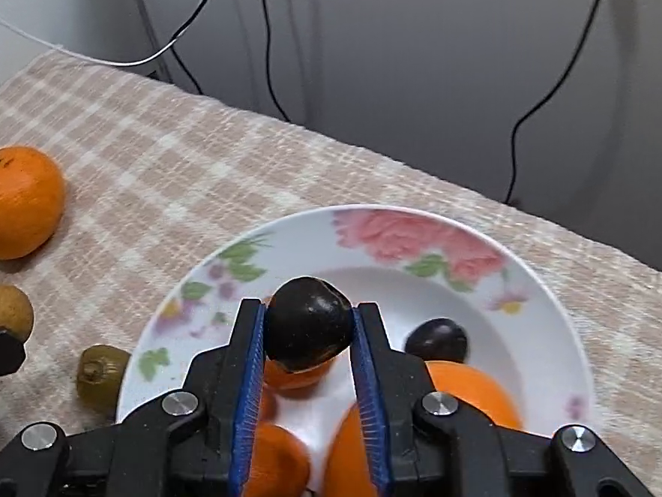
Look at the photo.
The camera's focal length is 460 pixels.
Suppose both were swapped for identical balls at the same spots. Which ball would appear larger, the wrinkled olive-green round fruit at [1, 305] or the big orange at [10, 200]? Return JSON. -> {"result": "the wrinkled olive-green round fruit"}
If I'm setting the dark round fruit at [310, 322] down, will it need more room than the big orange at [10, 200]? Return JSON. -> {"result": "no"}
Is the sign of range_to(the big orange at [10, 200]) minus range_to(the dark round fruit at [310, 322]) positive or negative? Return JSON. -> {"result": "positive"}
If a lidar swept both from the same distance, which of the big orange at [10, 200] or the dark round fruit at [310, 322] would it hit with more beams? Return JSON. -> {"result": "the big orange"}
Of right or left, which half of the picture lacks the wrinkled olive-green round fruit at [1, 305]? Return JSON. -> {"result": "right"}
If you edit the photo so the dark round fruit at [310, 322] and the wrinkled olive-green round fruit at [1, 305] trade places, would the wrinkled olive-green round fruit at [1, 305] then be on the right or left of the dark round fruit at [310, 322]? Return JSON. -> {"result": "right"}
